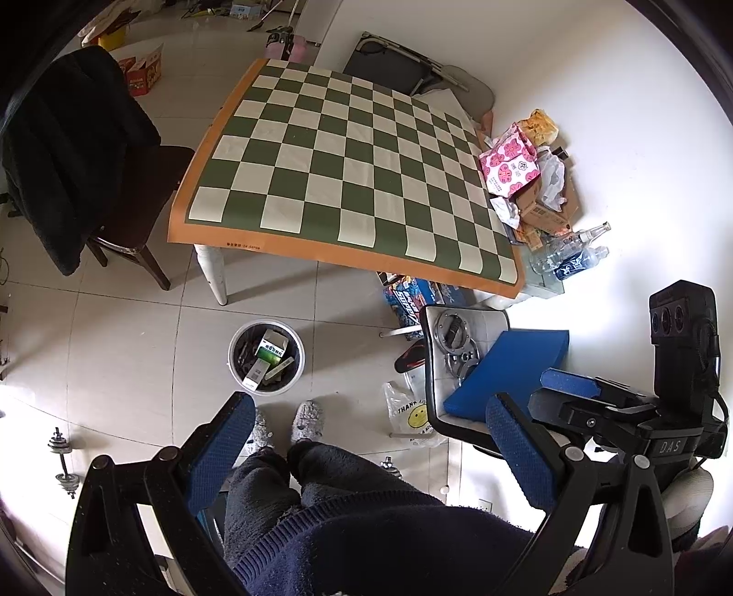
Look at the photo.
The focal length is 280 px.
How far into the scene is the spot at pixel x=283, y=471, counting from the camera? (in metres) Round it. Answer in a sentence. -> From where the picture was taken, the spot at pixel x=283, y=471 is about 0.81 m away.
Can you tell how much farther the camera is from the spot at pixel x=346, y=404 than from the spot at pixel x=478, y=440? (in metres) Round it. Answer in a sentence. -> Along the optical axis, the spot at pixel x=346, y=404 is offset behind the spot at pixel x=478, y=440 by 0.50 m.
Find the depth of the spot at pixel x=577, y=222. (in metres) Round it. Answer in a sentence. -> The distance from the camera to the spot at pixel x=577, y=222 is 0.80 m.
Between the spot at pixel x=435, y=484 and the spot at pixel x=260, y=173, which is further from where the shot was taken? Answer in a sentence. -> Of the spot at pixel x=260, y=173 and the spot at pixel x=435, y=484, the more remote from the camera is the spot at pixel x=435, y=484.
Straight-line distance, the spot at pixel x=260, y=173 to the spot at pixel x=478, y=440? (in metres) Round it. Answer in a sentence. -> From the spot at pixel x=260, y=173 to the spot at pixel x=478, y=440 it is 0.84 m.
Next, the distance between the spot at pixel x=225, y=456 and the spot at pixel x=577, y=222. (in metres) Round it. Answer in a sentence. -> From the spot at pixel x=225, y=456 to the spot at pixel x=577, y=222 it is 1.17 m.
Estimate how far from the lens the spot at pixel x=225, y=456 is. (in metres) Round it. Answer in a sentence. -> Along the camera's viewing axis, the spot at pixel x=225, y=456 is 0.09 m out.
